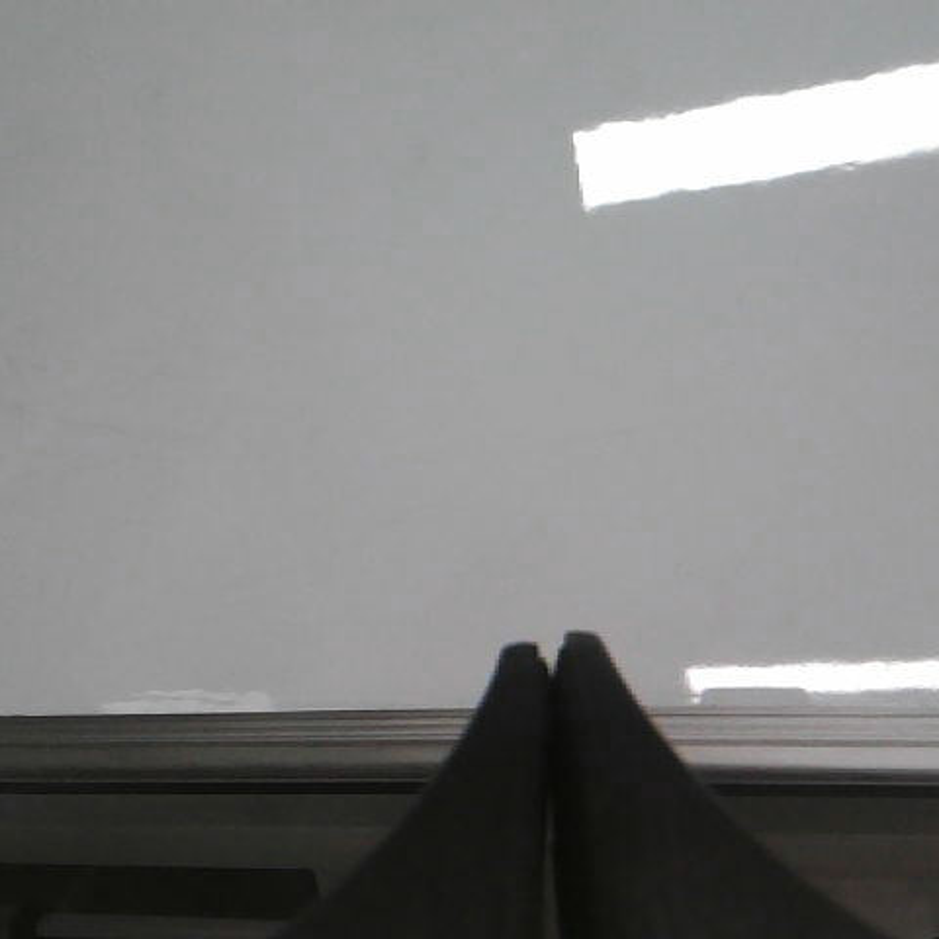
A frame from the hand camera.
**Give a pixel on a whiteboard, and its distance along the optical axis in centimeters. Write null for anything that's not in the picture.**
(218, 392), 35 cm

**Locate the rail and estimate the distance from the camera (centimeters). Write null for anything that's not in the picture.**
(900, 740), 27 cm

